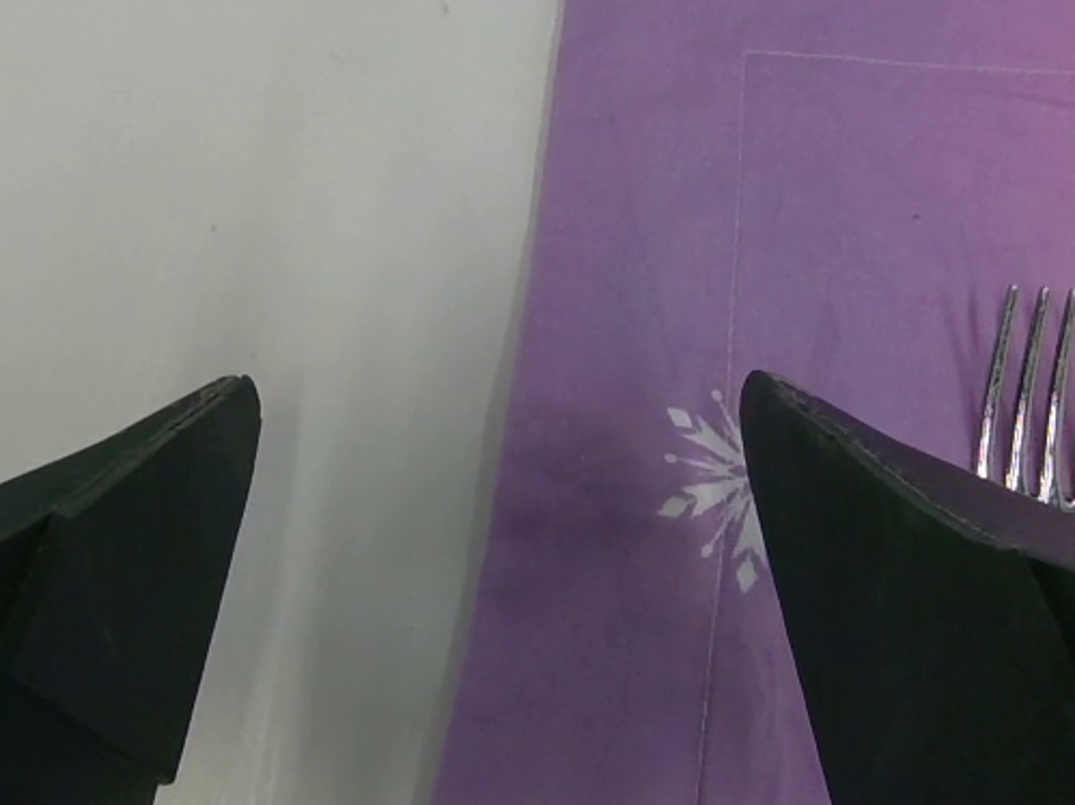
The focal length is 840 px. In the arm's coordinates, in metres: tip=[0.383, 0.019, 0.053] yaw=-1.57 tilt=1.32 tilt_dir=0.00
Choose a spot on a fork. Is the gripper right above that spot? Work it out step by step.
Fork: pixel (1022, 440)
Spot straight below the gripper: (498, 448)
Offset right in the image ≈ 0.111 m
Offset up in the image ≈ 0.001 m
Image right, in the arm's axes = (cos(yaw), sin(yaw)) = (cos(-1.57), sin(-1.57)) = (0.001, -1.000)
Image up, in the arm's axes = (-sin(yaw), cos(yaw)) = (1.000, 0.001)
Move = offset right × image right + offset up × image up = 0.111 × (0.001, -1.000) + 0.001 × (1.000, 0.001) = (0.001, -0.111) m
Target = tip + move = (0.383, 0.019) + (0.001, -0.111) = (0.384, -0.092) m
Length of the move = √(0.001² + (-0.111)²) = 0.111 m
Lined up (within 0.02 m)? 0.111 ≥ 0.02, so no
